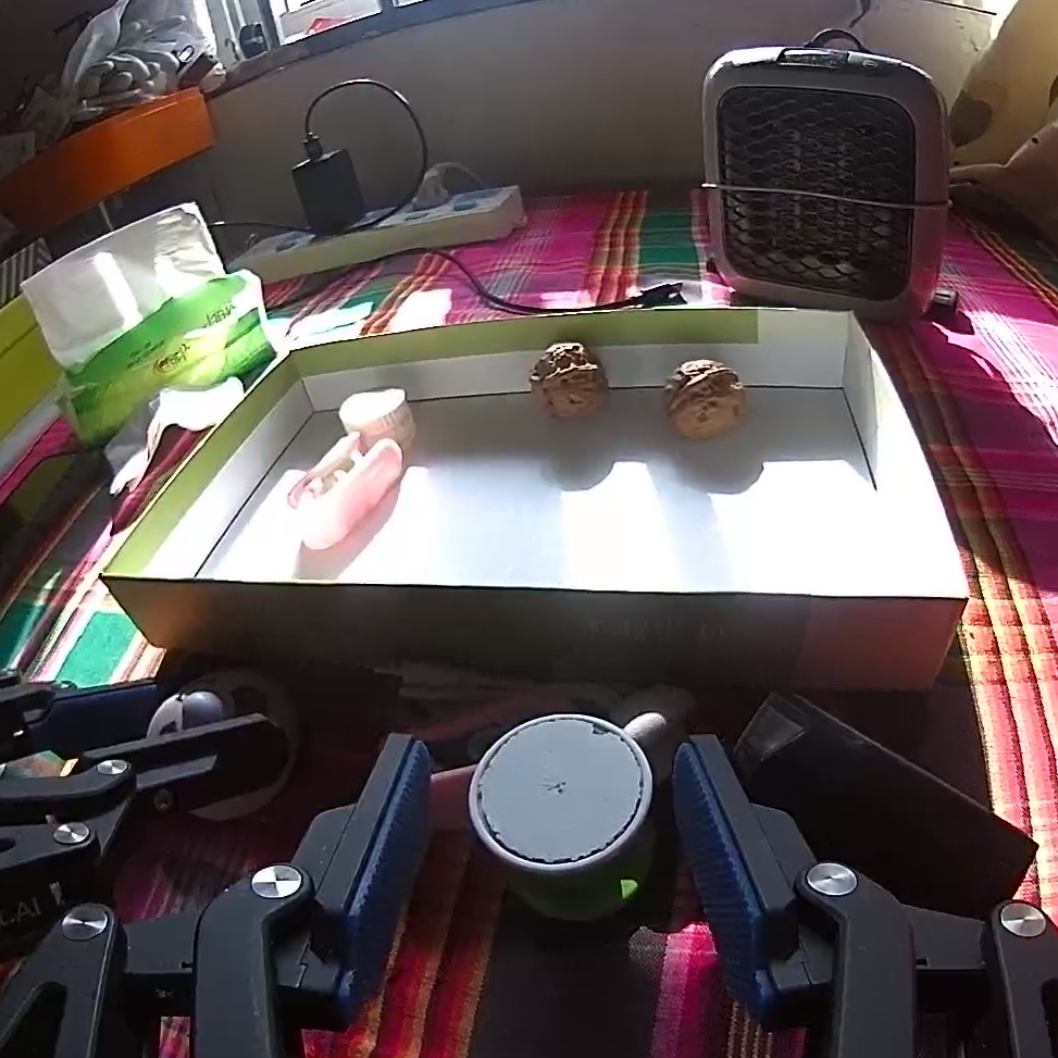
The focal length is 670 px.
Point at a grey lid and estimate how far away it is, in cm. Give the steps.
Position in the image: (562, 807)
Opposite edges: (472, 783), (650, 800)
Span in pixels = sqrt((650 - 472)^2 + (800 - 783)^2) = 179 px
True span ≈ 3.4 cm
Distance = focal length * true span / span in pixels = 670 * 3.4 / 179 = 12.7 cm
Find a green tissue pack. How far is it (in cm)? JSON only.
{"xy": [149, 312], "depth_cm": 33.6}
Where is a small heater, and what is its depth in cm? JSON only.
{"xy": [823, 182], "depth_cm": 24.1}
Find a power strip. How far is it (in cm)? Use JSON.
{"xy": [399, 225], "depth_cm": 45.2}
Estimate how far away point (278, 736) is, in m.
0.150
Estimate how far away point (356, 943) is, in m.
0.071
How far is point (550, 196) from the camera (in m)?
0.534
